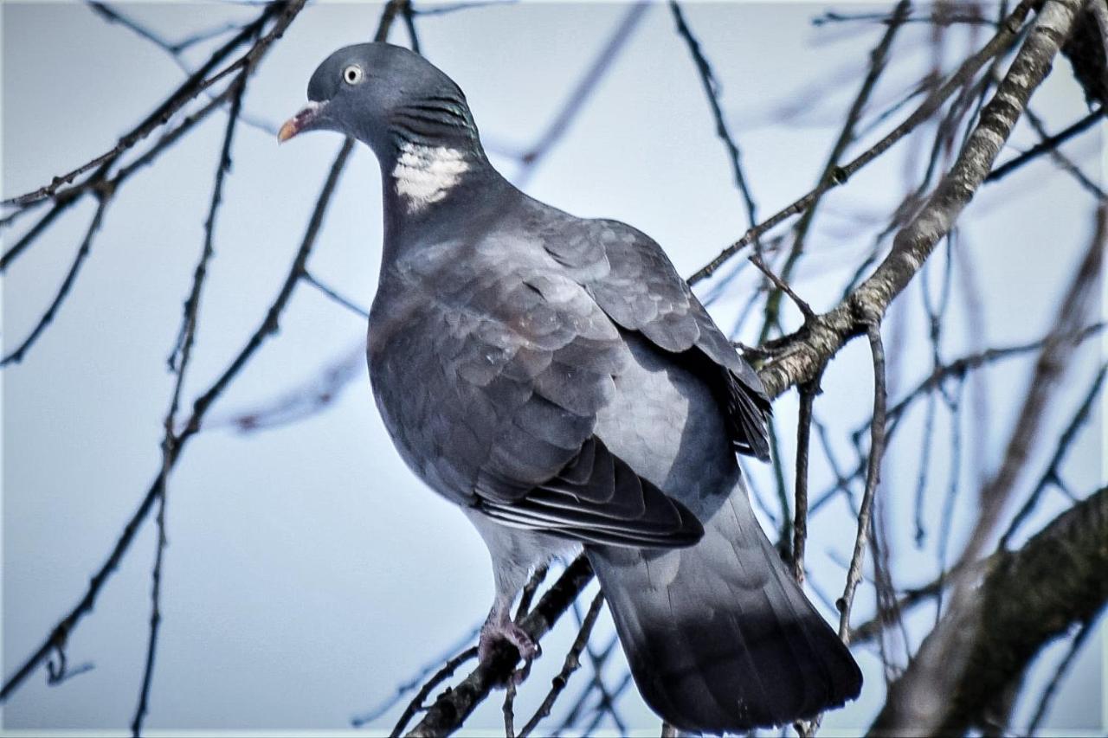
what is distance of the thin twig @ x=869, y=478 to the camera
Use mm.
Approximately 826 mm.
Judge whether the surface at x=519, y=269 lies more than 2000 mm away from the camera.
nope
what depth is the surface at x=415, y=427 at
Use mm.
Depth: 964 mm.
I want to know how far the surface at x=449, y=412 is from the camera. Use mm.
Looks like 938 mm.
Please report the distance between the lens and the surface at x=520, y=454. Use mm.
It's roughly 895 mm from the lens.
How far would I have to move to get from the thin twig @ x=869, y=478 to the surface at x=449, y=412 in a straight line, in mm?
Estimated: 234 mm.
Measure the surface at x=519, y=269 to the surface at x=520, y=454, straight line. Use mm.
roughly 117 mm
